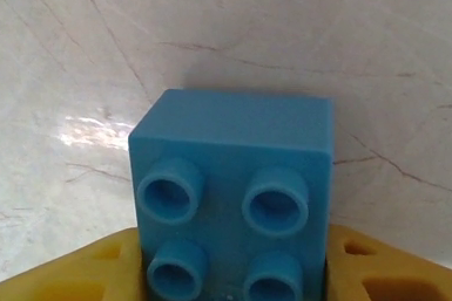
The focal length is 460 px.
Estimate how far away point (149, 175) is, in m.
0.068
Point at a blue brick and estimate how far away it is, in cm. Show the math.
Pixel: (233, 168)
Edges: (139, 226), (326, 226)
Apparent size = 326 - 139 = 187 px
True size ≈ 3.0 cm
Distance from the camera = focal length * true size / apparent size = 460 * 3.0 / 187 = 7.4 cm
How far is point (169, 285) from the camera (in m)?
0.076
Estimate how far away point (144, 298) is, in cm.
6.5
